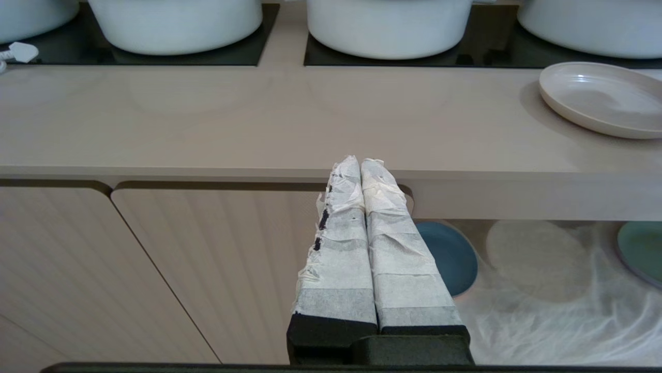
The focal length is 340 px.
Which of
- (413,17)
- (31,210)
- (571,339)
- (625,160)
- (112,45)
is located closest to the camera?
(625,160)

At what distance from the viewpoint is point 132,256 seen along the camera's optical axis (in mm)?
530

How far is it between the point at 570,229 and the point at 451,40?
588 mm

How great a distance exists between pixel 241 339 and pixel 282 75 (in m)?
0.573

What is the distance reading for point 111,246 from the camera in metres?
0.514

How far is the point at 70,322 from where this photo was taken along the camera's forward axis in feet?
2.380

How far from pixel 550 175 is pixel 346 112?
0.903ft

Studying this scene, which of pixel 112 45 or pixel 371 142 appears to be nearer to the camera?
pixel 371 142

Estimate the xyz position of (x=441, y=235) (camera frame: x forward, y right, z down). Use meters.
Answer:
(0.830, 0.269, 0.107)

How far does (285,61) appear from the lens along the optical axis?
0.602 m

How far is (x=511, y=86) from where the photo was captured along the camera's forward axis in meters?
0.542

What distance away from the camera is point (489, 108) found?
1.632 ft

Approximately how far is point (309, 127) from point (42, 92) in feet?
1.461

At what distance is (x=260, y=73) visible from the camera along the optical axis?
0.571 m

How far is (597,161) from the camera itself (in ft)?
1.353

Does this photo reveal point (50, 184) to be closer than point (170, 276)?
Yes

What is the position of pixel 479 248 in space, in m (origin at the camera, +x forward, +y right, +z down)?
(0.829, 0.362, 0.141)

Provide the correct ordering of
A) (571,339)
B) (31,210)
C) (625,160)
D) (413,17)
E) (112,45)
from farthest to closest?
1. (571,339)
2. (112,45)
3. (413,17)
4. (31,210)
5. (625,160)

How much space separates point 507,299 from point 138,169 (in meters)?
0.760

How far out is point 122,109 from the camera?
0.495 m

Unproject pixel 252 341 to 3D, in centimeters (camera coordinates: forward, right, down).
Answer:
(75.5, -18.4, 33.7)

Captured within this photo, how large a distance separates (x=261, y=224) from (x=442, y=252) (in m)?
0.511
